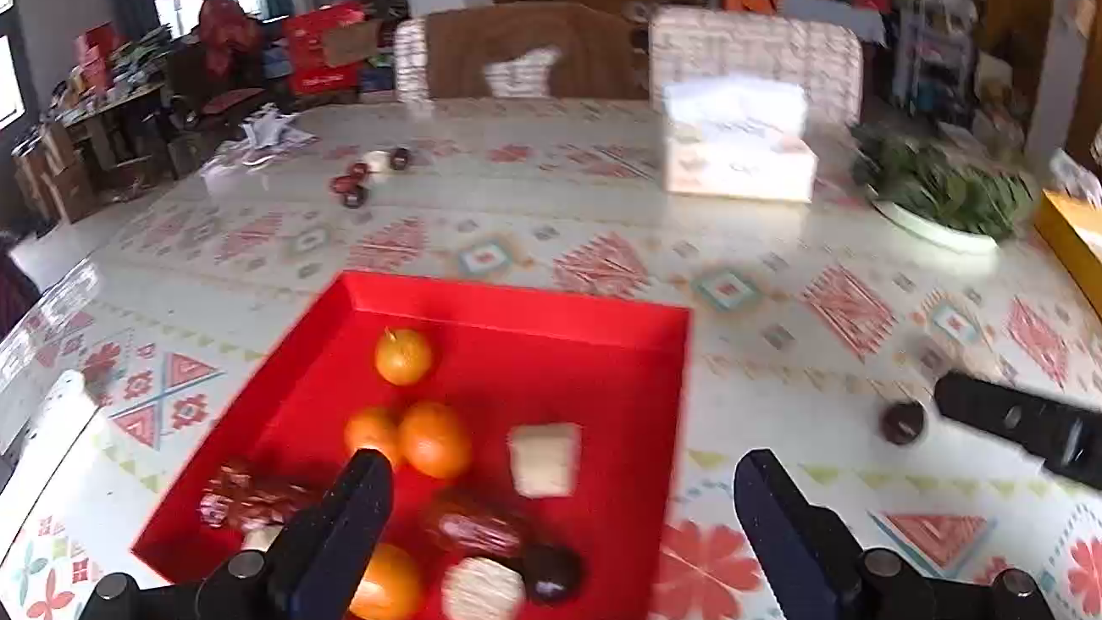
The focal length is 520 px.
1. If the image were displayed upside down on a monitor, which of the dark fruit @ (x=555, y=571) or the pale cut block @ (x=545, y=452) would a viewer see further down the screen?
the pale cut block
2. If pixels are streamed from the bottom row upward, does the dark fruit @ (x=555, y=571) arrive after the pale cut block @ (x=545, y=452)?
no
